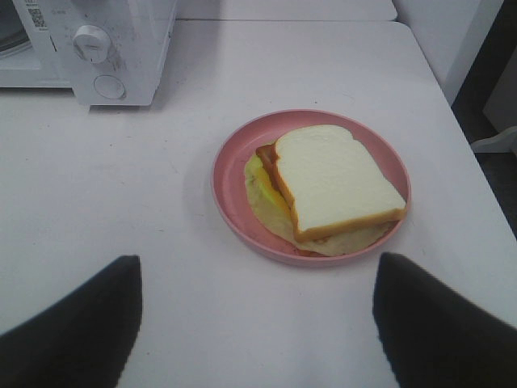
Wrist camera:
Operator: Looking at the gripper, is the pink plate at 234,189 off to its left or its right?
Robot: I'm going with left.
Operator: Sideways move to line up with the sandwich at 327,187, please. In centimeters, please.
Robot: Best guess: 7.3 centimeters to the right.
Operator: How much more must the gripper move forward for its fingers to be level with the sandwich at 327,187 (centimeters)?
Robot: 25.9 centimeters.
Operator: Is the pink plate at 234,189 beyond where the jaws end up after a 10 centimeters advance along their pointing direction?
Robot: Yep.
